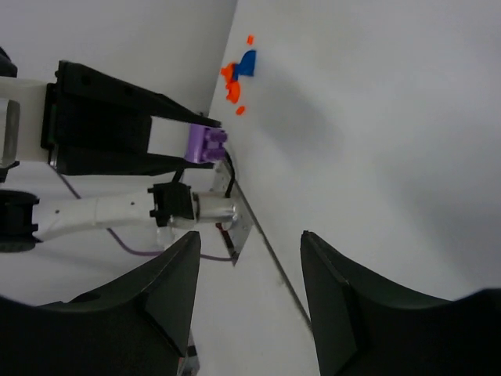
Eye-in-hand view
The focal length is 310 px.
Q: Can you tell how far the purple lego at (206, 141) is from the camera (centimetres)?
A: around 25.9 cm
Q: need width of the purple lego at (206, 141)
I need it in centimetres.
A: around 3.2 cm
